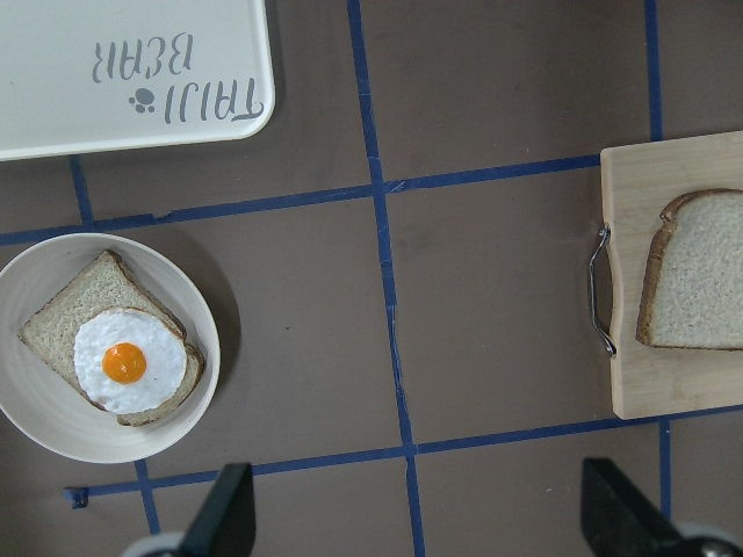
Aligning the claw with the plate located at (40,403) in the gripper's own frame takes 30.6 centimeters to the left and 8.6 centimeters down.
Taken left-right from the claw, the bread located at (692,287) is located 25.2 centimeters to the right.
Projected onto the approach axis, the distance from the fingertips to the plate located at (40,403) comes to 30.3 centimeters.
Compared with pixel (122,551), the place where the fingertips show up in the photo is higher.
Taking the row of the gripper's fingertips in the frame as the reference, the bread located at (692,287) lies above it.
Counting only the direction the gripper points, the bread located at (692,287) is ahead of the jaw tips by 29.3 centimeters.
